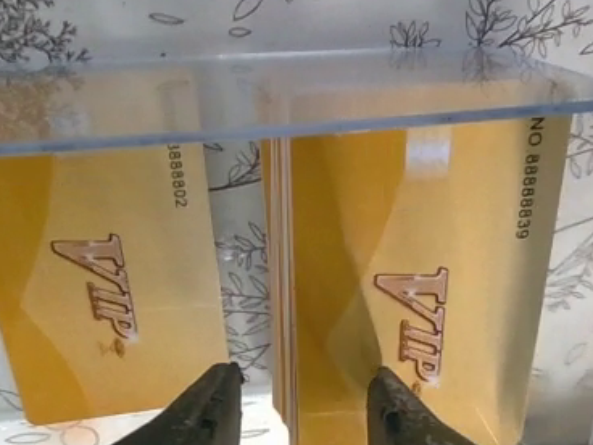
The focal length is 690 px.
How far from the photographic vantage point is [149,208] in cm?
16.2

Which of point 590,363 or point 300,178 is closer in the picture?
point 300,178

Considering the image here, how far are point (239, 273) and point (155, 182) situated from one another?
3.2cm

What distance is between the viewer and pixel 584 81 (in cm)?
16.7

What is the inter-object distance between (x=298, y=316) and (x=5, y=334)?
0.077 metres

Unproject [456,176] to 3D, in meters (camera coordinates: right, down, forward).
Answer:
(0.030, -0.008, 0.132)

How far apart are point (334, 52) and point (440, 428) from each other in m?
0.090

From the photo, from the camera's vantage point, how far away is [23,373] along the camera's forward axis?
171 millimetres

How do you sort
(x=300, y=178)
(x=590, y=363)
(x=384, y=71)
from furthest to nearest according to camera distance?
(x=590, y=363) → (x=384, y=71) → (x=300, y=178)

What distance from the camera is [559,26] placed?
0.165 metres

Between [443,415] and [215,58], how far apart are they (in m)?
0.094

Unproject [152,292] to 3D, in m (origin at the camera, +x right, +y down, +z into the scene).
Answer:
(-0.035, 0.017, 0.170)

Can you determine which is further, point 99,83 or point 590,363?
point 590,363

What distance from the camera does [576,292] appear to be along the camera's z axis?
0.638ft

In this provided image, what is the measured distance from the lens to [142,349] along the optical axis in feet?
0.574

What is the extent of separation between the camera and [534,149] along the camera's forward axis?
0.435 feet

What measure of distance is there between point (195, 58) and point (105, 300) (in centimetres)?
6.1

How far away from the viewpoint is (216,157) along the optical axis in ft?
0.537

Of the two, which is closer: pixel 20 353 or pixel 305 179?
pixel 305 179

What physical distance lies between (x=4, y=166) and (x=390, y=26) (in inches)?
3.56

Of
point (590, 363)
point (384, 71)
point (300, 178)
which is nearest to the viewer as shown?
point (300, 178)

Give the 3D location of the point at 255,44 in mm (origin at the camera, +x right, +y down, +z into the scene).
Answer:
(-9, -38, 156)

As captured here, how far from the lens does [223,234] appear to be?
171 millimetres
